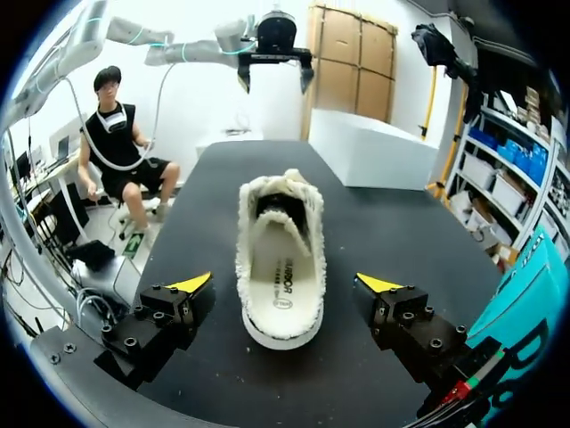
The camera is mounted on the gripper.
d_depth(the surface at (404, 95), the surface at (161, 241)): 92.9 cm
the shoe seen at (280, 259) depth: 20.5 cm
the surface at (300, 322) depth value: 13.3 cm
the surface at (145, 238) distance from viewpoint: 114.3 cm
depth reading for the surface at (289, 92): 128.5 cm
Distance (the shoe seen at (280, 259), the surface at (300, 322)): 8.2 cm
